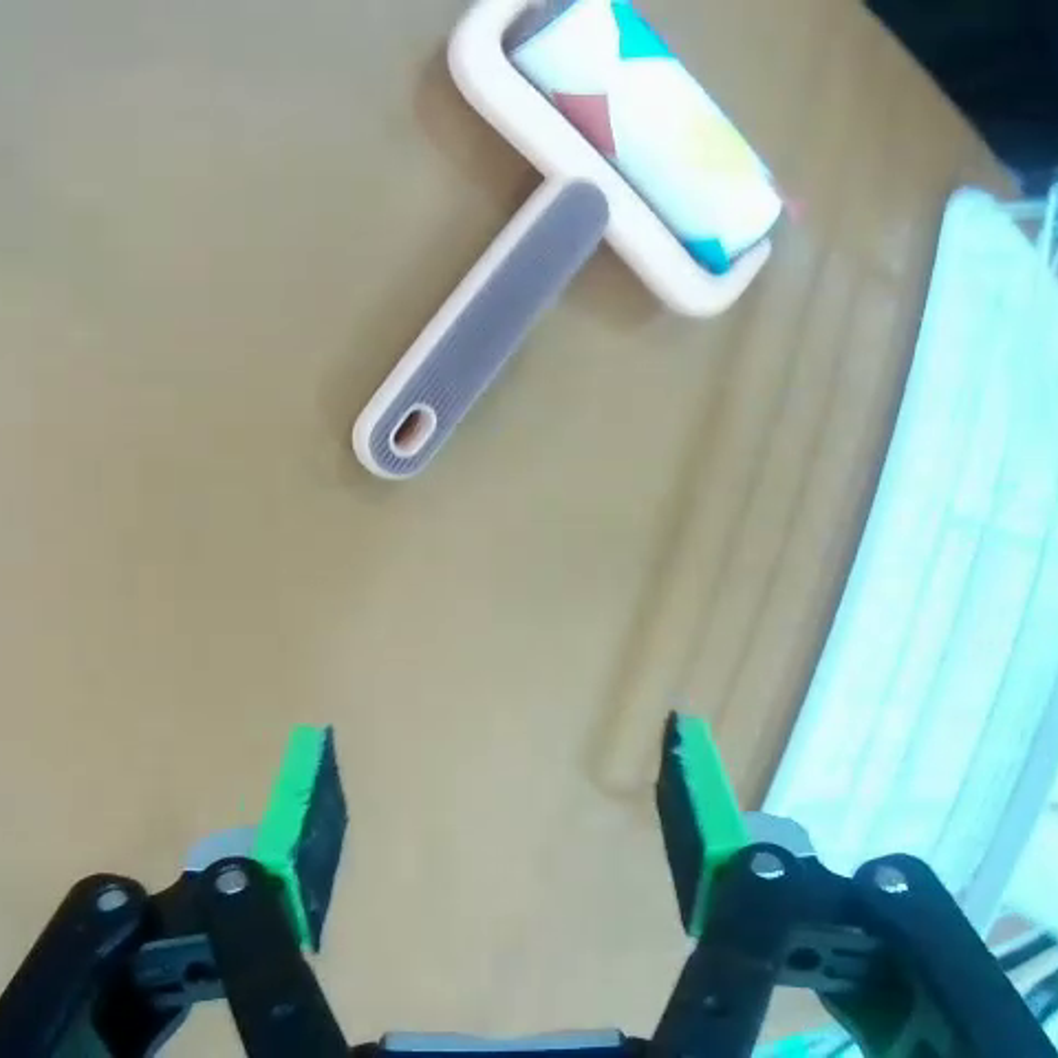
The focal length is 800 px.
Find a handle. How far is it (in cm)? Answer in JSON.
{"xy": [479, 331], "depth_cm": 24.8}
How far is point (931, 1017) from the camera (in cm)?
7.5
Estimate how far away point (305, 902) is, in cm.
10.8
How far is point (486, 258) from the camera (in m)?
0.25
